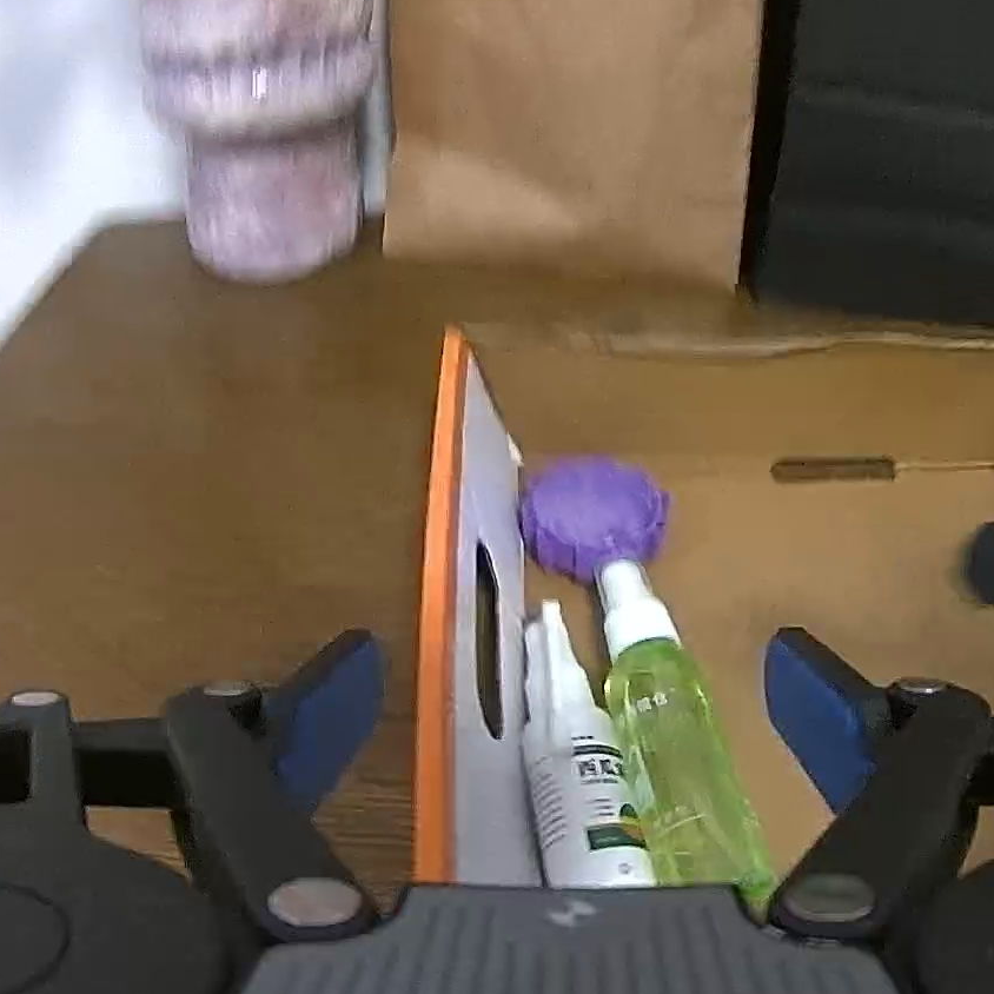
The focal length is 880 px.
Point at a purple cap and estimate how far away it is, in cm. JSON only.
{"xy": [594, 518], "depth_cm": 31.6}
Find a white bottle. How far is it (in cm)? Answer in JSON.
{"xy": [582, 793], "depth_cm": 22.4}
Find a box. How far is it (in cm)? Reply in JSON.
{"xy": [888, 563], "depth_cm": 33.2}
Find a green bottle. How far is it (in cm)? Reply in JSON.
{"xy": [676, 751], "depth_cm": 24.0}
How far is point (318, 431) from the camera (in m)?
0.38
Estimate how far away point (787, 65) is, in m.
0.41
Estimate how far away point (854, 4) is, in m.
0.38
